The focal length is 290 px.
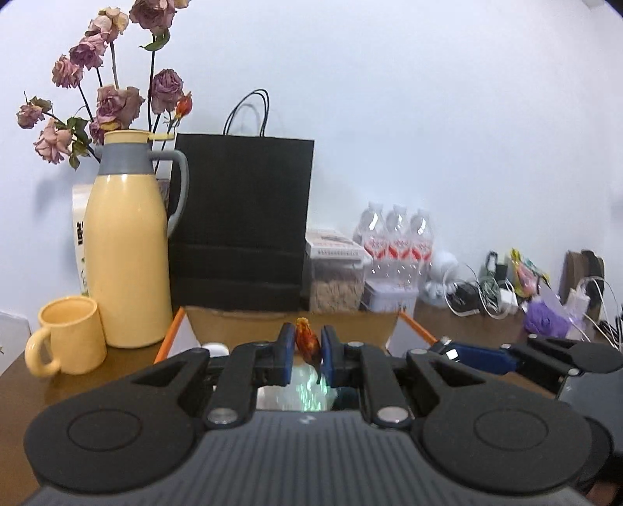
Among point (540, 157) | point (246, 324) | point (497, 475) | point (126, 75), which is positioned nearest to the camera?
point (497, 475)

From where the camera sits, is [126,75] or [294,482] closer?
[294,482]

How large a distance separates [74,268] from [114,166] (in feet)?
1.384

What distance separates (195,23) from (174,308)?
0.624 m

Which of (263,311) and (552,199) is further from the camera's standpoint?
(552,199)

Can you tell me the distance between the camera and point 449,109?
0.607 m

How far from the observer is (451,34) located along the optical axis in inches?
21.37

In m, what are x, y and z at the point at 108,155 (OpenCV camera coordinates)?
(-0.275, -0.142, 0.311)

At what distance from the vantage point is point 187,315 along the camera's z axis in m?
0.366

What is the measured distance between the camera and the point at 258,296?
0.524 metres

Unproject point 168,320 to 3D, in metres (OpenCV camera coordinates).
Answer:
(-0.222, 0.096, 0.412)

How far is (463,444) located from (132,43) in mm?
794

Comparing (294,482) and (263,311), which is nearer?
(294,482)

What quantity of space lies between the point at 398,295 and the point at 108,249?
0.508 m

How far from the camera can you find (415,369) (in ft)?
0.277

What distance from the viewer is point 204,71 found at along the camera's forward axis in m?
0.497

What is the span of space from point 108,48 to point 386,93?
2.224ft

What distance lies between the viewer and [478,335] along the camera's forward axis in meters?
0.514

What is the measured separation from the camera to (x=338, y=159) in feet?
1.976

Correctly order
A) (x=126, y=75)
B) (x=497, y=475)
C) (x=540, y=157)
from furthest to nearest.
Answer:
1. (x=540, y=157)
2. (x=126, y=75)
3. (x=497, y=475)

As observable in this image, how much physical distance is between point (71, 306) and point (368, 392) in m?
0.437

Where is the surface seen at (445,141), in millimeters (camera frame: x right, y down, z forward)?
(339, -294, 629)

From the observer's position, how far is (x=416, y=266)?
25.34 inches
